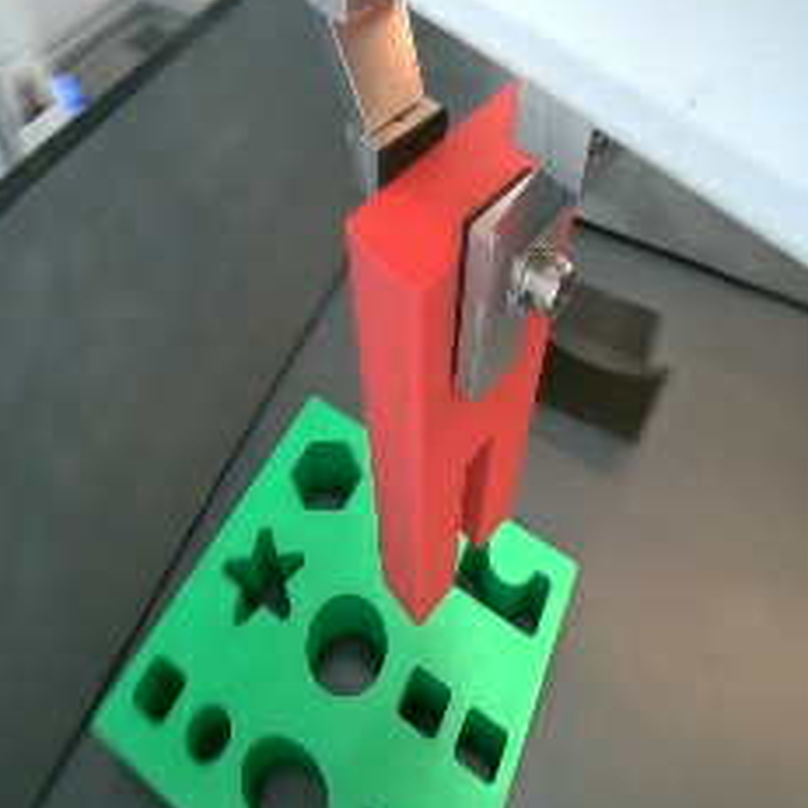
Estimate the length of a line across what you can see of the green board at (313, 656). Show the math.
Actual size ≈ 23.0 cm
Edges: (189, 577), (510, 783)
Apparent size = √((510 - 189)² + (783 - 577)²) = 381 px
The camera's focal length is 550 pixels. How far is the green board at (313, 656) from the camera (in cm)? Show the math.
Depth = focal length × actual size / apparent size = 550 × 23.0 / 381 = 33.2 cm
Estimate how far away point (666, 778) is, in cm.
37.2
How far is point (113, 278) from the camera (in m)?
0.416
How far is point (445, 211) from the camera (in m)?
0.125
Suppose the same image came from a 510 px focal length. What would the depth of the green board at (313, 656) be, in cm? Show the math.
Depth = focal length × actual size / apparent size = 510 × 23.0 / 381 = 30.8 cm
